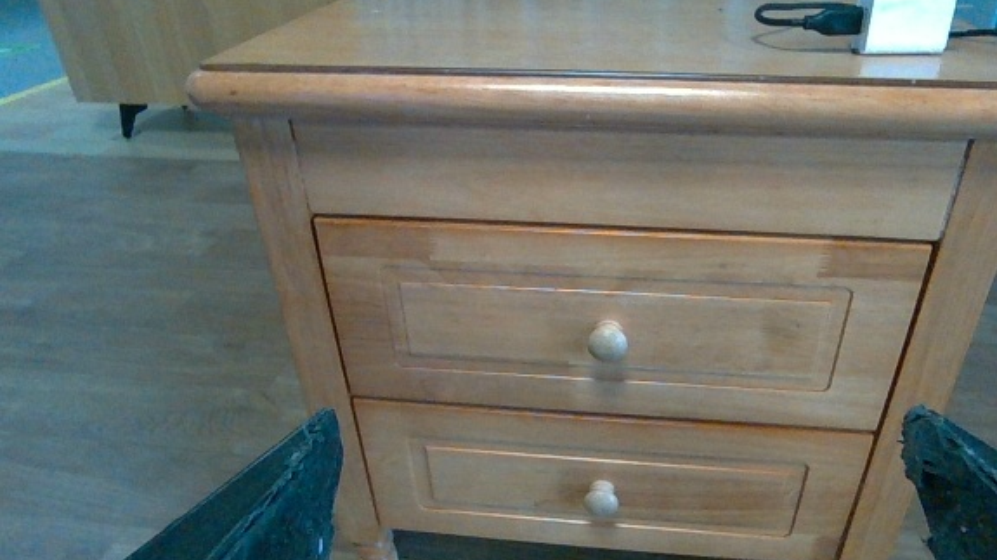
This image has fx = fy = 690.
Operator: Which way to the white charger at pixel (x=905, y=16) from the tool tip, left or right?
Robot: right
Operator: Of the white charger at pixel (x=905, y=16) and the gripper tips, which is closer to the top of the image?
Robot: the white charger at pixel (x=905, y=16)
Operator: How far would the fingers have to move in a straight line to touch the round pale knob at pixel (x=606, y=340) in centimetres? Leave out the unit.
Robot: 33.2
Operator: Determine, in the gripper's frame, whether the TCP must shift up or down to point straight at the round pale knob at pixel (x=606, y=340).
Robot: down
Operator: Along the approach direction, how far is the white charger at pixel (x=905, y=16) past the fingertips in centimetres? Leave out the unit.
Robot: 32.3
